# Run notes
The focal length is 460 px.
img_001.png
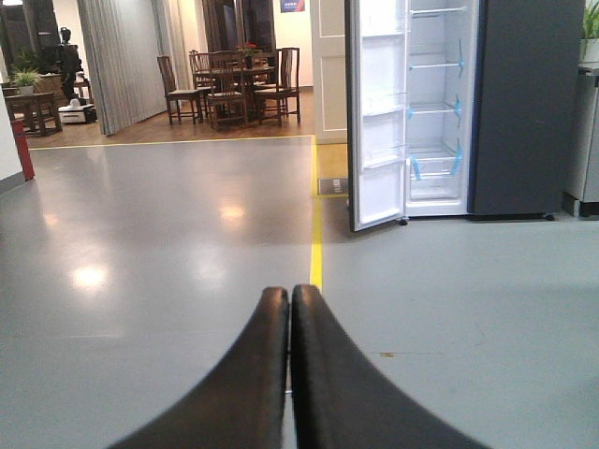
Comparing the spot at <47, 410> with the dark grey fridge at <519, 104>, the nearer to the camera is the spot at <47, 410>.
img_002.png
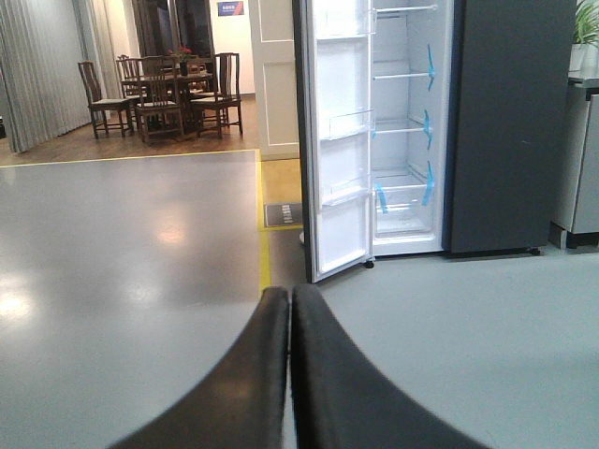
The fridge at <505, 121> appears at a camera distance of 6.7 feet.
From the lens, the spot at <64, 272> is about 7.8 feet away.
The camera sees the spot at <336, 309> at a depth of 6.1 feet.
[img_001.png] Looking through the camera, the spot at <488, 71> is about 7.8 feet away.
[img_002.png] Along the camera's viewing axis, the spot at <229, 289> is 6.8 feet out.
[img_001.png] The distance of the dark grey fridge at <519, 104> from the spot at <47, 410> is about 8.1 feet.
